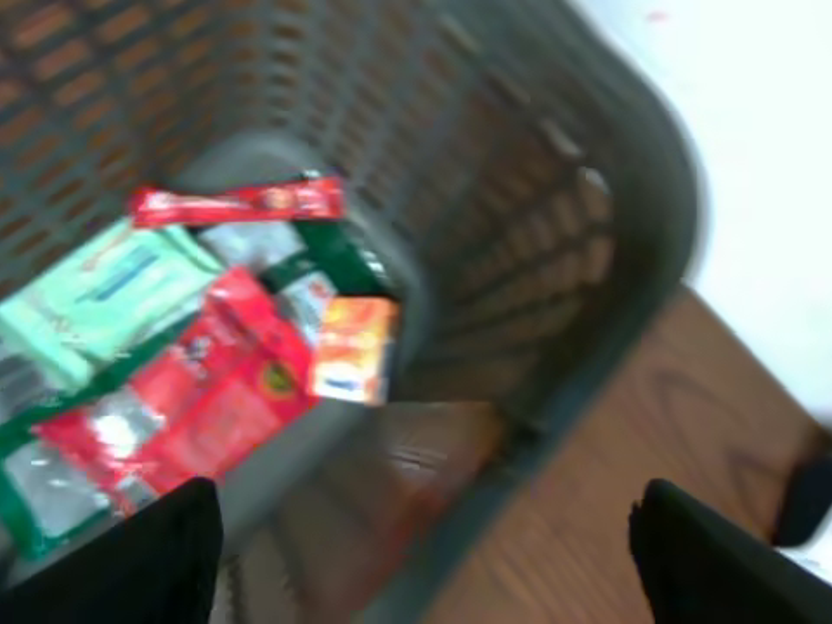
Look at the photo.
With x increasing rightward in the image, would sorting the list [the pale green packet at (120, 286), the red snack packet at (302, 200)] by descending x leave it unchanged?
no

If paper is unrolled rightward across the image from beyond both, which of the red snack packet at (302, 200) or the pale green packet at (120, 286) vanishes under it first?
the pale green packet

